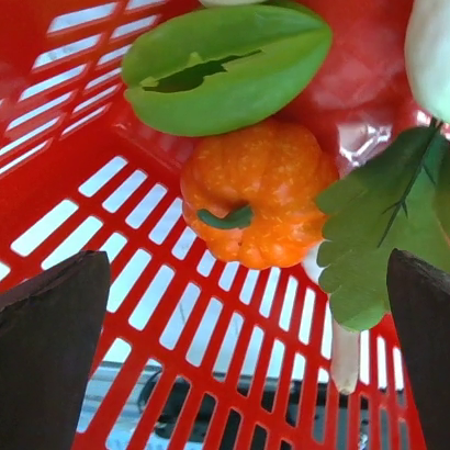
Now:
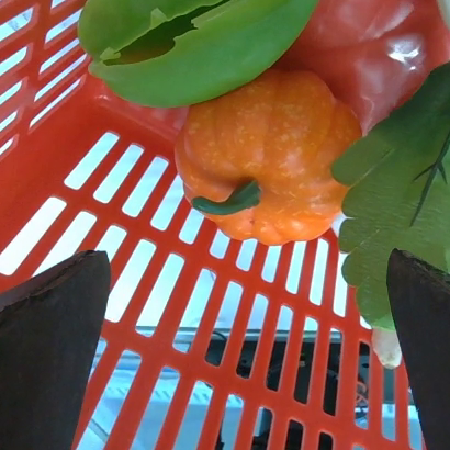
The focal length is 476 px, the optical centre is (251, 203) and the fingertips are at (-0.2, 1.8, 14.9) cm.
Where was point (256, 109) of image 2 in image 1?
[259, 144]
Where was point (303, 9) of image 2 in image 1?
[307, 71]
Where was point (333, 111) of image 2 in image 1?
[319, 156]
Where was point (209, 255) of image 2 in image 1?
[196, 271]
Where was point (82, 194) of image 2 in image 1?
[93, 202]
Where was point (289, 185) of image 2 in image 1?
[278, 211]
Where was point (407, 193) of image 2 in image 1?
[376, 223]
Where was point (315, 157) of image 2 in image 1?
[303, 189]
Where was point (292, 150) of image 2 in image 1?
[285, 181]
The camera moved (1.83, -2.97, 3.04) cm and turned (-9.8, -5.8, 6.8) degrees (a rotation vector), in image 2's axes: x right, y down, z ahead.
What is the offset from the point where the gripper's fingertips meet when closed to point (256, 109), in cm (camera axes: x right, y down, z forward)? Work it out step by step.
Same point in image 1: (259, 144)
Lens distortion: small
Without the rotation = (259, 144) rotated by (9.8, 5.8, -6.8) degrees = (296, 55)
Disparity in y = 55 - 109 = -54 px
Pixels from centre = 55 - 203 = -148 px
Depth = (focal length × move down - pixels from centre × move ahead) / disparity = (476 × (-2.97) - (-148) × 3.04) / (-54) = (-1413.72 - (-449.92)) / (-54) = -963.8 / (-54) = 17.8 cm
Right of the camera = (x - centre x) × depth / focal length = (256 - 251) × 17.8 / 476 = 0.2 cm
Down from the camera = (y - centre y) × depth / focal length = (109 - 203) × 17.8 / 476 = -3.5 cm
Offset = (right, down, depth) - fingertips = (0.2, -3.5, 17.8) - (-0.2, 1.8, 14.9) = (0.4, -5.3, 2.9) cm
Between the fingers? no
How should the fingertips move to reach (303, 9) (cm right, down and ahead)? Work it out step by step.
Same point in image 1: (307, 71)
Lens distortion: small
Without the rotation = (307, 71) rotated by (9.8, 5.8, -6.8) degrees = (340, -34)
Disparity in y = -34 - 9 = -43 px
Pixels from centre = -34 - 203 = -237 px
Depth = (focal length × move down - pixels from centre × move ahead) / disparity = (476 × (-2.97) - (-237) × 3.04) / (-43) = (-1413.72 - (-720.48)) / (-43) = -693.24 / (-43) = 16.1 cm
Right of the camera = (x - centre x) × depth / focal length = (303 - 251) × 16.1 / 476 = 1.8 cm
Down from the camera = (y - centre y) × depth / focal length = (9 - 203) × 16.1 / 476 = -6.6 cm
Offset = (right, down, depth) - fingertips = (1.8, -6.6, 16.1) - (-0.2, 1.8, 14.9) = (2.0, -8.4, 1.2) cm
Between the fingers? no
